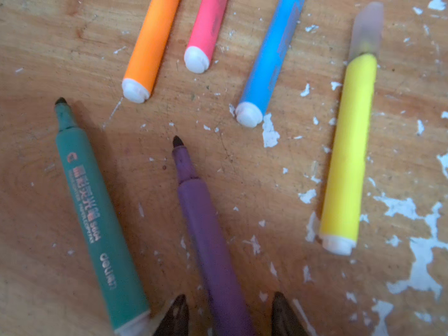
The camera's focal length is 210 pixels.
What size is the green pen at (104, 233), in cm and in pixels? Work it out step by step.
Physical size: about 12.8 cm
Endpoints: (62, 97), (136, 335)
Size in pixels = sqrt((136 - 62)^2 + (335 - 97)^2) = 249 px
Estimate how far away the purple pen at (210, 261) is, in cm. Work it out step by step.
Physical size: about 1.4 cm
Endpoints: (198, 265), (229, 256)
Size in pixels = sqrt((229 - 198)^2 + (265 - 256)^2) = 32 px
Depth = focal length * physical size / size in pixels = 210 * 1.4 / 32 = 9.2 cm
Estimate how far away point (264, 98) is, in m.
0.114
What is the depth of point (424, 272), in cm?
10.0
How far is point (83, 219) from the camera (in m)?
0.100
